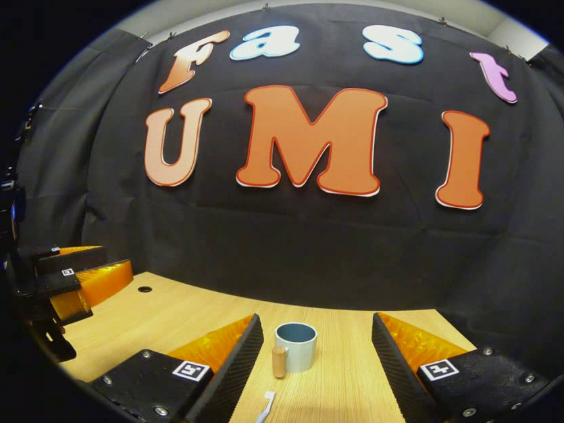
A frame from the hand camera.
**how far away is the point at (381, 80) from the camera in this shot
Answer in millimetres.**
Roughly 453 millimetres from the viewpoint.

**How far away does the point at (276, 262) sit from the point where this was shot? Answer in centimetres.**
Depth: 63.3 centimetres.

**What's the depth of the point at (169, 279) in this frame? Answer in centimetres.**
Its depth is about 76.3 centimetres.

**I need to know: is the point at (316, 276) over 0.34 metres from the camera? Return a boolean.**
True

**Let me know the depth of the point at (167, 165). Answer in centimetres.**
I'd estimate 63.3 centimetres.

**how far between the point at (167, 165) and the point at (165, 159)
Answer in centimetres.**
roughly 3.0 centimetres

